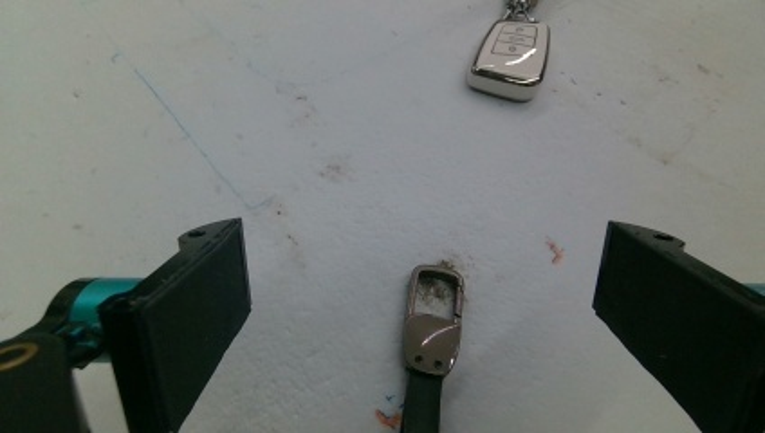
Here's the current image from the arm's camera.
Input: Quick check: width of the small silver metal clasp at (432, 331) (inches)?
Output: 0.8 inches.
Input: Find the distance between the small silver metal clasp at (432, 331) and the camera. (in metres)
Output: 0.140 metres.
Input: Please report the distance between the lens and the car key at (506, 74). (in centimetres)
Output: 21.4 centimetres.
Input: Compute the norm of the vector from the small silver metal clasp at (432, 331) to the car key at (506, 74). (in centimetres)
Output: 14.8 centimetres.
